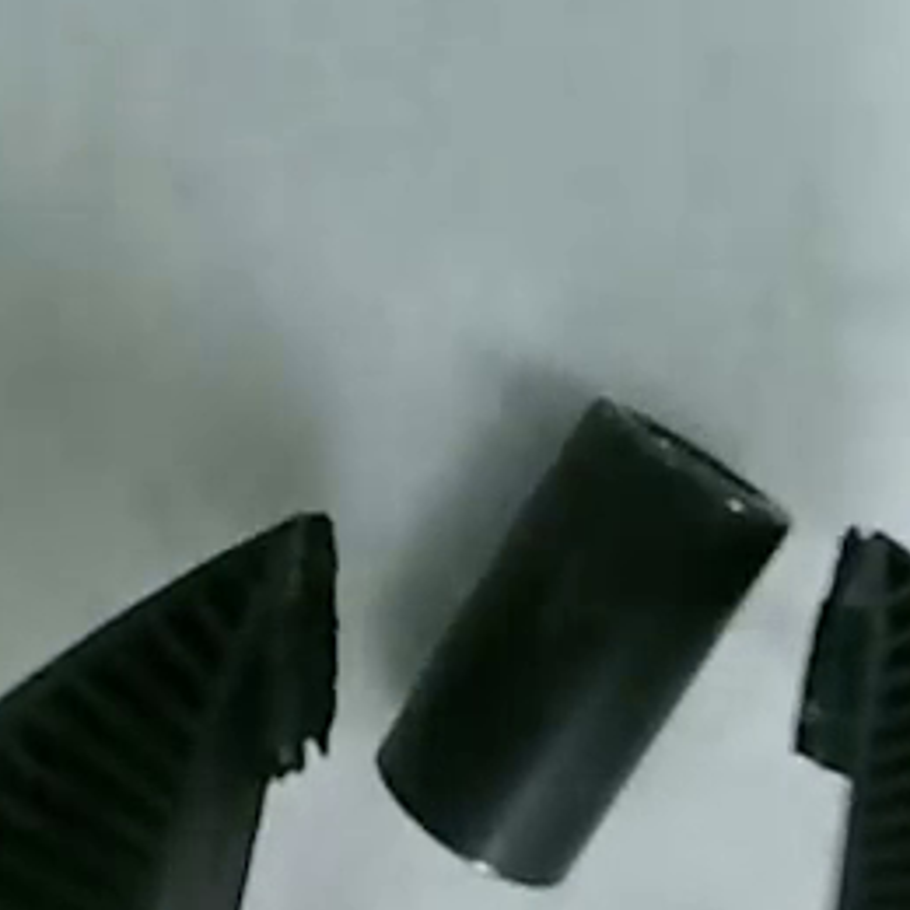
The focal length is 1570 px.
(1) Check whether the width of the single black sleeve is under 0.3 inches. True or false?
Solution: false
